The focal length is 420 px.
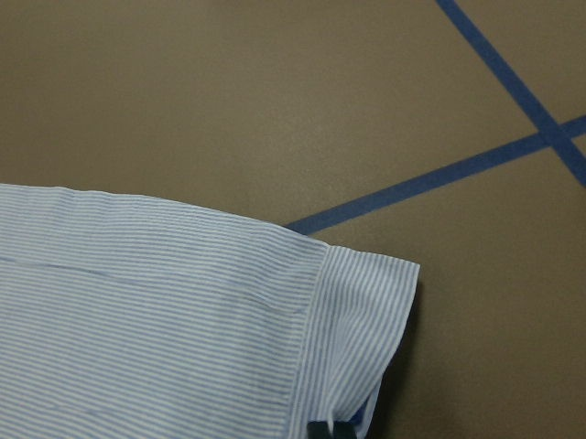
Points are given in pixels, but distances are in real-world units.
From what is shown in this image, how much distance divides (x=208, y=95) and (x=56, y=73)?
0.485ft

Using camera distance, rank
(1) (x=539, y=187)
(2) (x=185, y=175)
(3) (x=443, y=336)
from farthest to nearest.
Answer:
1. (2) (x=185, y=175)
2. (1) (x=539, y=187)
3. (3) (x=443, y=336)

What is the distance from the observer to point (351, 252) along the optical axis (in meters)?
0.20

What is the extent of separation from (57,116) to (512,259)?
0.31 metres

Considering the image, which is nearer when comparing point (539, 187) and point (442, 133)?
point (539, 187)

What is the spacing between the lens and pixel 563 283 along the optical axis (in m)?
0.18

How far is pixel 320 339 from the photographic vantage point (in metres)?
0.18

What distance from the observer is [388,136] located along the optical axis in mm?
233

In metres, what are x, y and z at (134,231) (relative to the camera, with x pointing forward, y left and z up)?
(0.241, 0.091, -0.008)

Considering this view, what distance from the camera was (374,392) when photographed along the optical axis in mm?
167

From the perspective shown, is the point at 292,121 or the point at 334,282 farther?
the point at 292,121

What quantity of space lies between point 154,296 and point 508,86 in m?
0.22

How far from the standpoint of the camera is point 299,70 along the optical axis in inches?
10.78

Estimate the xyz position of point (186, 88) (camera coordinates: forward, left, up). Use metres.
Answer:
(0.292, 0.074, 0.090)

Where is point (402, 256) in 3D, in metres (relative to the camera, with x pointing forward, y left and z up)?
(0.198, -0.051, -0.018)

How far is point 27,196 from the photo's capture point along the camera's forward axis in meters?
0.28

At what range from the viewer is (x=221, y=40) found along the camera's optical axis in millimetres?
308

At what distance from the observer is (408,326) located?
182 millimetres

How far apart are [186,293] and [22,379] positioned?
0.09 meters

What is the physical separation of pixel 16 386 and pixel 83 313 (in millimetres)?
46

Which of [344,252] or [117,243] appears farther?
[117,243]

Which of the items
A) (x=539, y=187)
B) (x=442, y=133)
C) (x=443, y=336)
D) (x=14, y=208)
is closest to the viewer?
(x=443, y=336)

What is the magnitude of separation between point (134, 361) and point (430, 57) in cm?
23.5
